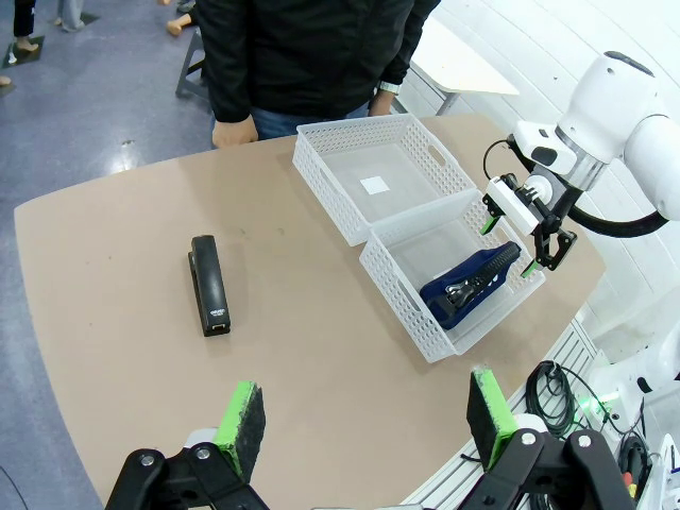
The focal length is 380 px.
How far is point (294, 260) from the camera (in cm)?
53.8
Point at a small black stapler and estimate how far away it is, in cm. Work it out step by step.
Location: (204, 262)
Endpoints: (198, 236), (218, 334)
Apparent size = √((218 − 198)² + (334 − 236)²) = 100 px
True size ≈ 11.9 cm
Depth = focal length × true size ÷ apparent size = 380 × 11.9 ÷ 100 = 45.2 cm
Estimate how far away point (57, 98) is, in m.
1.542
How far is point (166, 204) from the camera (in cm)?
49.9
